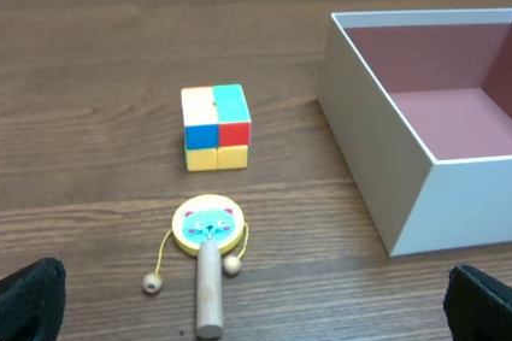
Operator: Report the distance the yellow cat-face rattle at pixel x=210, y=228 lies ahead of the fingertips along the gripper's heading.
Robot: Approx. 14.3 centimeters
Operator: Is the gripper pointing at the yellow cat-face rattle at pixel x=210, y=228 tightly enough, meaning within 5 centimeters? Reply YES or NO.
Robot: NO
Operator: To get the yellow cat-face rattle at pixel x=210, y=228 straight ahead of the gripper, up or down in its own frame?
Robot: Down
